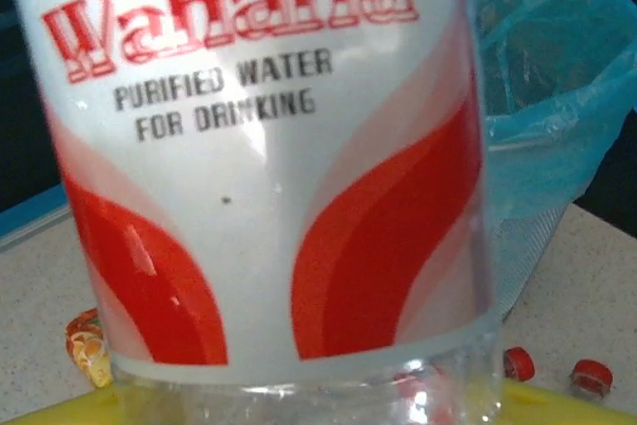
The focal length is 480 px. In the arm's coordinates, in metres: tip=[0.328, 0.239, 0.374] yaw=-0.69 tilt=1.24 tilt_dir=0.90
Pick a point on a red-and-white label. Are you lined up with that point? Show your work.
Red-and-white label: pixel (266, 145)
Spot straight below the gripper: (321, 398)
Error right in the image ≈ -0.001 m
Error up in the image ≈ 0.000 m
Image right, in the arm's axes = (cos(yaw), sin(yaw)) = (cos(-0.69), sin(-0.69)) = (0.771, -0.637)
Image up, in the arm's axes = (-sin(yaw), cos(yaw)) = (0.637, 0.771)
Move = error right · image right + error up · image up = -0.001 · (0.771, -0.637) + 0.000 · (0.637, 0.771) = (-0.001, 0.001) m
New position = tip + move = (0.328, 0.239) + (-0.001, 0.001) = (0.327, 0.240) m
Length of the move = √((-0.001)² + 0.001²) = 0.001 m
Lined up (within 0.02 m)? 0.001 < 0.02, so yes
